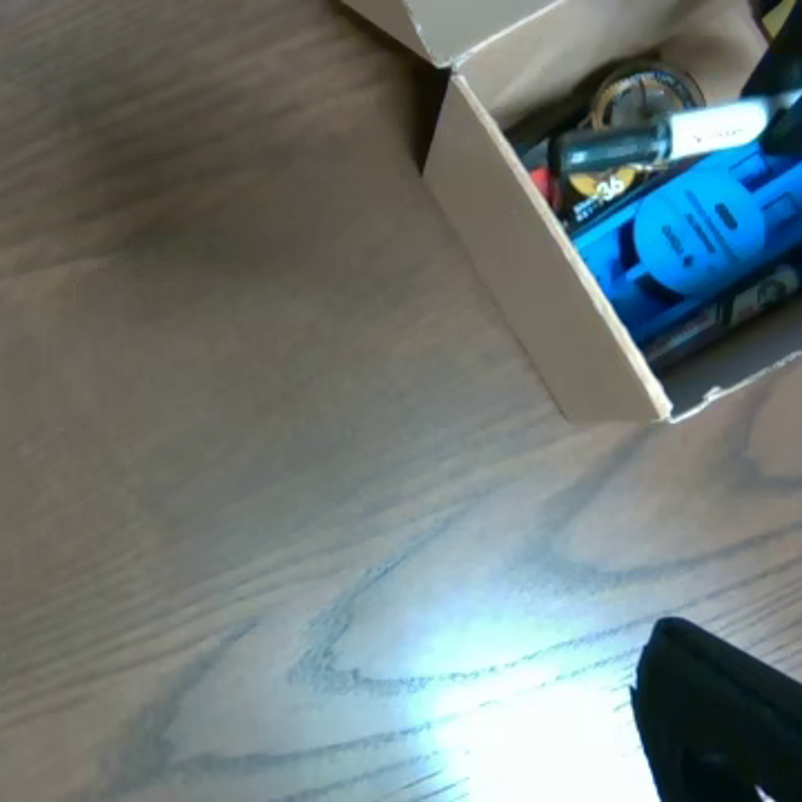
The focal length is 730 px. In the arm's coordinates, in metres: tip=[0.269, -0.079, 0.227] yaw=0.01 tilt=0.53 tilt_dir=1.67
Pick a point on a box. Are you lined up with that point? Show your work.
Box: pixel (517, 47)
Where the gripper would land: (320, 515)
Gap right in the picture ≈ 0.069 m
Gap up in the picture ≈ 0.169 m
Picture right, in the arm's axes = (cos(yaw), sin(yaw)) = (cos(0.01), sin(0.01)) = (1.000, 0.010)
Picture up, in the arm's axes = (-sin(yaw), cos(yaw)) = (-0.010, 1.000)
Move = gap right · picture right + gap up · picture up = 0.069 · (1.000, 0.010) + 0.169 · (-0.010, 1.000) = (0.067, 0.170) m
New position = tip + move = (0.269, -0.079) + (0.067, 0.170) = (0.336, 0.091) m
Distance to move = √(0.067² + 0.170²) = 0.183 m
Lined up (within 0.02 m)? 0.183 ≥ 0.02, so no
